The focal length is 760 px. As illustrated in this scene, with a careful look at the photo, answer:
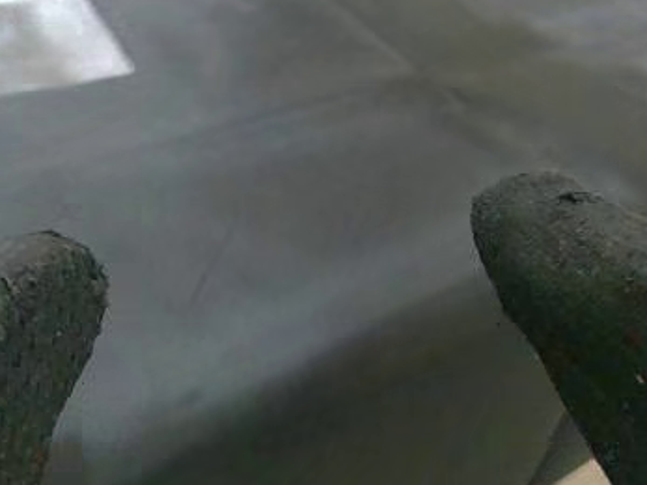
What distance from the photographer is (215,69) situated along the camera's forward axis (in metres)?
0.21

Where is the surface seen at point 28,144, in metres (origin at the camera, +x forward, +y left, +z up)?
(0.170, 0.069, 0.023)

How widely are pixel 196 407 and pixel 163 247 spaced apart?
3.7 cm

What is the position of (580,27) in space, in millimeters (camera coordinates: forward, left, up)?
(272, -93, 78)

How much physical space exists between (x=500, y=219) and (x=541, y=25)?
19.1 centimetres

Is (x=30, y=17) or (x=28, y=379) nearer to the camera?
(x=28, y=379)

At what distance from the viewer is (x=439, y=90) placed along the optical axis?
0.23 metres

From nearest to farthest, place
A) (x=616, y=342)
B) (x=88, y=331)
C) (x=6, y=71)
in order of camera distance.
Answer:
(x=616, y=342) → (x=88, y=331) → (x=6, y=71)

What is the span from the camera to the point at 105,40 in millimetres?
205

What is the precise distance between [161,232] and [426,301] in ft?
0.20

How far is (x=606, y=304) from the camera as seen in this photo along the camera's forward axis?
7.8cm

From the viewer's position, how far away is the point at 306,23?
0.24 m

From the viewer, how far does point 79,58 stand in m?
0.20

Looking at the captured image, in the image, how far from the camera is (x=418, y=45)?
9.51 inches

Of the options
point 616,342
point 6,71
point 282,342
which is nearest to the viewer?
point 616,342

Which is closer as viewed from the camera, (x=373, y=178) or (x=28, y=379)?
(x=28, y=379)

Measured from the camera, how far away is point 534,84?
0.24 m

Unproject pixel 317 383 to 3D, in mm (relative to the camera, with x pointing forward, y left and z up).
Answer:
(151, 1, -28)

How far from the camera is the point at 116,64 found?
0.650 feet

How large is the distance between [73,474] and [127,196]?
0.06 m

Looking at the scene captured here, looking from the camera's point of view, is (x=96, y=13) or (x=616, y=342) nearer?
(x=616, y=342)
